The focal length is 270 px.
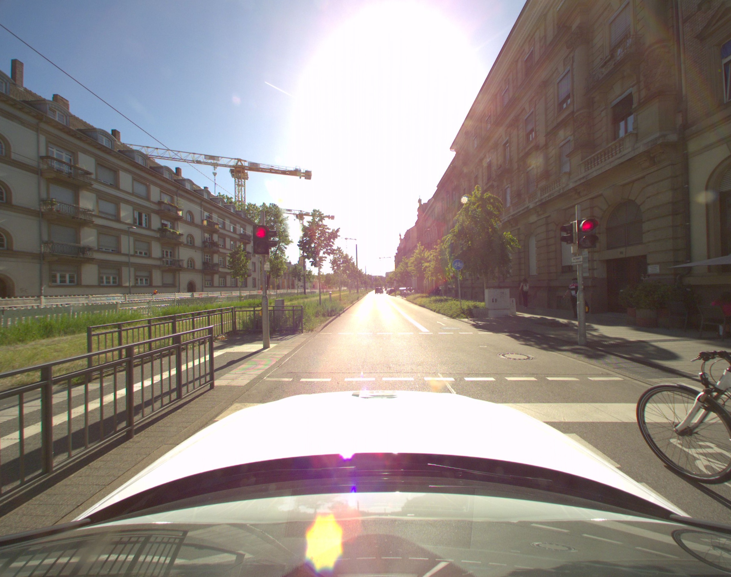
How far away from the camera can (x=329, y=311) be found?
14.6 metres

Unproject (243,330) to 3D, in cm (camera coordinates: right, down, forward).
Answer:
(-451, 151, 970)

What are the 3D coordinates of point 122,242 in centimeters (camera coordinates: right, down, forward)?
(-2470, -434, 2727)

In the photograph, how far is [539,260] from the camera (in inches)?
695

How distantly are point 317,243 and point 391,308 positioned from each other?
802cm

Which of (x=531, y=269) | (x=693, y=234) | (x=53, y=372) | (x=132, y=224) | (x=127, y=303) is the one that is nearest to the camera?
(x=53, y=372)

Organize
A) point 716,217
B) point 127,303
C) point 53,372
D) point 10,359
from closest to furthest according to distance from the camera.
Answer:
point 53,372 < point 10,359 < point 716,217 < point 127,303

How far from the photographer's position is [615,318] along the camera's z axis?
1111 cm

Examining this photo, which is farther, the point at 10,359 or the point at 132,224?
the point at 132,224

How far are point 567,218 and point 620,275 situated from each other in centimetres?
405

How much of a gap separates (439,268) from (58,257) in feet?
102

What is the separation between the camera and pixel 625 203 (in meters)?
11.7

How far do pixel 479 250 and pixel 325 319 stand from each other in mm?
8748

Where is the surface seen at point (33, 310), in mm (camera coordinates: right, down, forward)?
(-13832, 957, 11217)

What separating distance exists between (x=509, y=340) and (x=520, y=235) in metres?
14.5

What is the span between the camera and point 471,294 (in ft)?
97.6

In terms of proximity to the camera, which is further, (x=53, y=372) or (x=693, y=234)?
(x=693, y=234)

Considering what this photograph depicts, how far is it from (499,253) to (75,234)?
33014 mm

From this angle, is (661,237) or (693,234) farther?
(661,237)

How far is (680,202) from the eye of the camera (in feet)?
30.5

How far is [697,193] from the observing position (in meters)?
8.87

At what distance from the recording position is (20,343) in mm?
9089

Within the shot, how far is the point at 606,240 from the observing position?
12.7 meters
